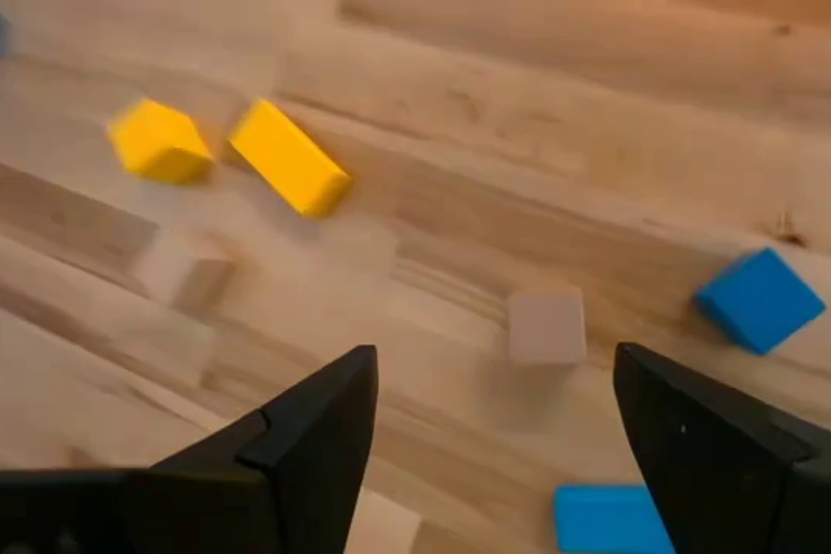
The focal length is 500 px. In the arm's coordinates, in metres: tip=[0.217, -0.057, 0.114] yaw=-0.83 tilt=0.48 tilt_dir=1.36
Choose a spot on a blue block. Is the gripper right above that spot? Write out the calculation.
Blue block: at (607, 517)
Going straight down, the gripper lands at: (555, 327)
Error right in the picture ≈ 0.022 m
Error up in the picture ≈ -0.083 m
Picture right, in the arm's axes = (cos(yaw), sin(yaw)) = (cos(-0.83), sin(-0.83)) = (0.675, -0.738)
Picture up, in the arm's axes = (-sin(yaw), cos(yaw)) = (0.738, 0.675)
Move = error right × picture right + error up × picture up = 0.022 × (0.675, -0.738) + (-0.083) × (0.738, 0.675) = (-0.046, -0.072) m
Goal = tip + move = (0.217, -0.057) + (-0.046, -0.072) = (0.171, -0.129) m
Distance to move = √((-0.046)² + (-0.072)²) = 0.085 m
Lined up (within 0.02 m)? 0.085 ≥ 0.02, so no
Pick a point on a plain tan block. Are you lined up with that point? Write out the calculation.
Plain tan block: at (545, 308)
Going straight down, the gripper lands at: (555, 327)
Error right in the picture ≈ -0.003 m
Error up in the picture ≈ 0.008 m
Picture right, in the arm's axes = (cos(yaw), sin(yaw)) = (cos(-0.83), sin(-0.83)) = (0.675, -0.738)
Picture up, in the arm's axes = (-sin(yaw), cos(yaw)) = (0.738, 0.675)
Move = error right × picture right + error up × picture up = -0.003 × (0.675, -0.738) + 0.008 × (0.738, 0.675) = (0.004, 0.008) m
Goal = tip + move = (0.217, -0.057) + (0.004, 0.008) = (0.221, -0.049) m
Distance to move = √(0.004² + 0.008²) = 0.009 m
Lined up (within 0.02 m)? 0.009 < 0.02, so yes
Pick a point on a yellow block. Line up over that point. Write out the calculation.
Yellow block: at (302, 174)
Going straight down, the gripper lands at: (555, 327)
Error right in the picture ≈ -0.122 m
Error up in the picture ≈ 0.074 m
Picture right, in the arm's axes = (cos(yaw), sin(yaw)) = (cos(-0.83), sin(-0.83)) = (0.675, -0.738)
Picture up, in the arm's axes = (-sin(yaw), cos(yaw)) = (0.738, 0.675)
Move = error right × picture right + error up × picture up = -0.122 × (0.675, -0.738) + 0.074 × (0.738, 0.675) = (-0.028, 0.140) m
Goal = tip + move = (0.217, -0.057) + (-0.028, 0.140) = (0.189, 0.083) m
Distance to move = √((-0.028)² + 0.140²) = 0.143 m
Lined up before the move (within 0.02 m)? 0.143 ≥ 0.02, so no
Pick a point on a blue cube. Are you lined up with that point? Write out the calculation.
Blue cube: at (757, 300)
Going straight down, the gripper lands at: (555, 327)
Error right in the picture ≈ 0.076 m
Error up in the picture ≈ 0.012 m
Picture right, in the arm's axes = (cos(yaw), sin(yaw)) = (cos(-0.83), sin(-0.83)) = (0.675, -0.738)
Picture up, in the arm's axes = (-sin(yaw), cos(yaw)) = (0.738, 0.675)
Move = error right × picture right + error up × picture up = 0.076 × (0.675, -0.738) + 0.012 × (0.738, 0.675) = (0.060, -0.048) m
Goal = tip + move = (0.217, -0.057) + (0.060, -0.048) = (0.277, -0.105) m
Distance to move = √(0.060² + (-0.048)²) = 0.077 m
Lined up (within 0.02 m)? 0.077 ≥ 0.02, so no
